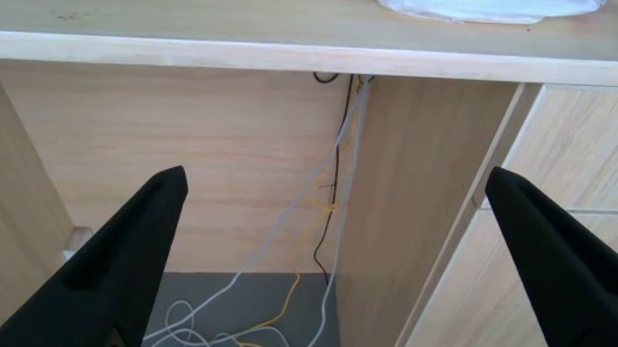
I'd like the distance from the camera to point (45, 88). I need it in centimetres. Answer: 82.7 cm from the camera.
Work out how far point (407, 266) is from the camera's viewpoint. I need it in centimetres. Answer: 55.9 cm from the camera.
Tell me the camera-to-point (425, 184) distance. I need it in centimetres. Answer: It's roughly 49.9 cm from the lens.
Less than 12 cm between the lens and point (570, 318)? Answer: yep
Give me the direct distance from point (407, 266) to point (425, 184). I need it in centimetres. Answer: I get 13.4 cm.
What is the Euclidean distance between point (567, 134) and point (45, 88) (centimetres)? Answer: Approximately 91.9 cm.
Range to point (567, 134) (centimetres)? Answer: Around 31.0 cm.
